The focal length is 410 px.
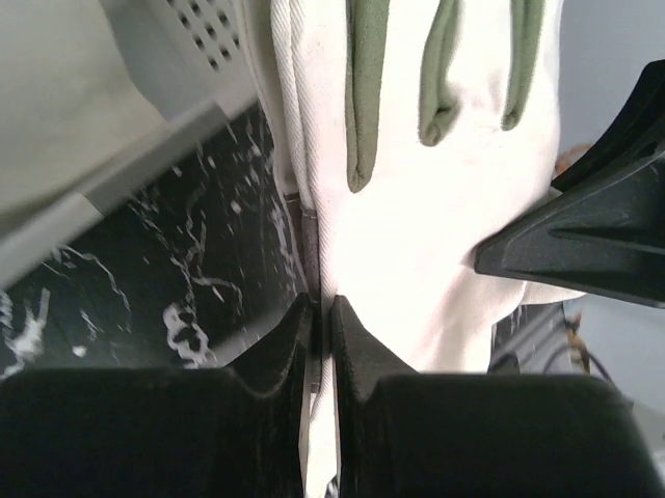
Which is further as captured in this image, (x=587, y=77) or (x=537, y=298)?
(x=587, y=77)

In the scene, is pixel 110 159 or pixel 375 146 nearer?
pixel 375 146

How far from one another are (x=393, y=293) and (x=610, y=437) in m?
0.132

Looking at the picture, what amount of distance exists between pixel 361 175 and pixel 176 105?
7.54 inches

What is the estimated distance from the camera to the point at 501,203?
0.177 metres

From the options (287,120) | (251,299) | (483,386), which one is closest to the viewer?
(483,386)

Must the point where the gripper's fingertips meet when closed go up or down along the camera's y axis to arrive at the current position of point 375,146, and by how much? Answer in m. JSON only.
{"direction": "up", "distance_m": 0.051}

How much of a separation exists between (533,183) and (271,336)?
0.138 metres

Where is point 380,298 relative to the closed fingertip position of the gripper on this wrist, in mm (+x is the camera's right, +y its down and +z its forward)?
(22, -1, 8)

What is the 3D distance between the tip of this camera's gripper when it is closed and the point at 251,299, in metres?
0.167

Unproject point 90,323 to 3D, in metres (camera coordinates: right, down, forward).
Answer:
(-0.137, 0.041, 0.236)

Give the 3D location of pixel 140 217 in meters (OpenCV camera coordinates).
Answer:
(-0.116, -0.022, 0.257)

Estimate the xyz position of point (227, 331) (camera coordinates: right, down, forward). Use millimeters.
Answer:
(-70, 57, 292)

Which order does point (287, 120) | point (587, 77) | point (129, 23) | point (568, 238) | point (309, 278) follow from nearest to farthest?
point (287, 120) → point (309, 278) → point (568, 238) → point (129, 23) → point (587, 77)

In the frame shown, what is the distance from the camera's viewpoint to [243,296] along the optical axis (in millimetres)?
302

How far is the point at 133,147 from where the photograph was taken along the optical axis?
21.0cm

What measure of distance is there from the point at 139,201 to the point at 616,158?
25.8 cm

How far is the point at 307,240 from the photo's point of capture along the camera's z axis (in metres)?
0.122

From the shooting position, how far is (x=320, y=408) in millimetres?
158

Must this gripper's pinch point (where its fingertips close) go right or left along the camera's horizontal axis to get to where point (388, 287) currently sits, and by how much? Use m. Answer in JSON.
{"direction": "right", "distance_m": 0.025}

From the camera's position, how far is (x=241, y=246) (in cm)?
30.3

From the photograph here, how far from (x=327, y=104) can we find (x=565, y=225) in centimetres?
13.1

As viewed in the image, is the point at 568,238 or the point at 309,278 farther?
the point at 568,238

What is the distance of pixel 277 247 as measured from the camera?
1.063ft

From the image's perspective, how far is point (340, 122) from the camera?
0.113 m

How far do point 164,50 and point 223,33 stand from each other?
0.159 feet

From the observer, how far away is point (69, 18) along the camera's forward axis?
191mm
